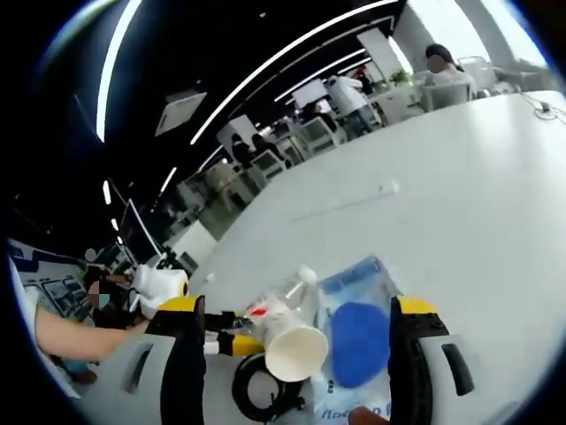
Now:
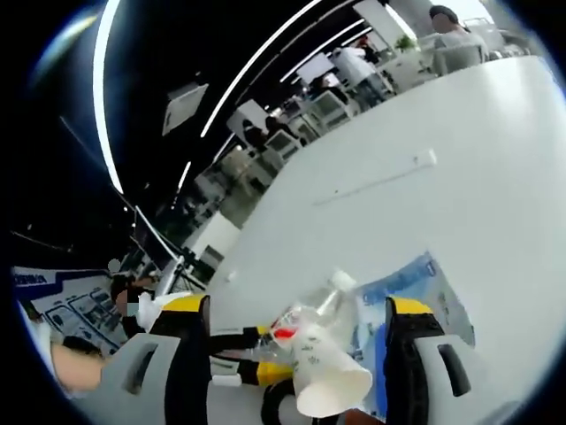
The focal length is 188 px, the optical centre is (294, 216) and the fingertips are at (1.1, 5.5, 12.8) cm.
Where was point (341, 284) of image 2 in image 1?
[307, 277]
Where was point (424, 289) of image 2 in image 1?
[372, 281]
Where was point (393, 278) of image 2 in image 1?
[347, 273]
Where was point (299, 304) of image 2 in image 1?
[270, 291]
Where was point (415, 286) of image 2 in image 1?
[365, 279]
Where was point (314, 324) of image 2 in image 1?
[283, 305]
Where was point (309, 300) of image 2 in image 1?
[279, 288]
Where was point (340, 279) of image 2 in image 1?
[307, 274]
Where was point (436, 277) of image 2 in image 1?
[381, 273]
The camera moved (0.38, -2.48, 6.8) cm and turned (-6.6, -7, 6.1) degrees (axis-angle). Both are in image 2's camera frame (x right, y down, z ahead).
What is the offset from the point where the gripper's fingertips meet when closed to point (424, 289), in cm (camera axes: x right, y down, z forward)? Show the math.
In image 1: (372, 281)
Lens distortion: too large to triangulate
Estimated depth ≈ 14.5 cm
Right of the camera ≈ 13.1 cm
Down from the camera ≈ 7.3 cm
From the fingertips = (right, down, depth) − fingertips = (13.1, 7.3, 14.5) − (1.1, 5.5, 12.8) = (12.0, 1.8, 1.7) cm
Would closing now pinch that exact spot? no
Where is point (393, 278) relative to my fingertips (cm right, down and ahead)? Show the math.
In image 1: (347, 273)
Lens distortion: too large to triangulate
Estimated depth ≈ 17.4 cm
Right of the camera ≈ 10.7 cm
Down from the camera ≈ 6.7 cm
From the fingertips = (right, down, depth) − fingertips = (10.7, 6.7, 17.4) − (1.1, 5.5, 12.8) = (9.6, 1.2, 4.6) cm
Would closing now pinch that exact spot? no
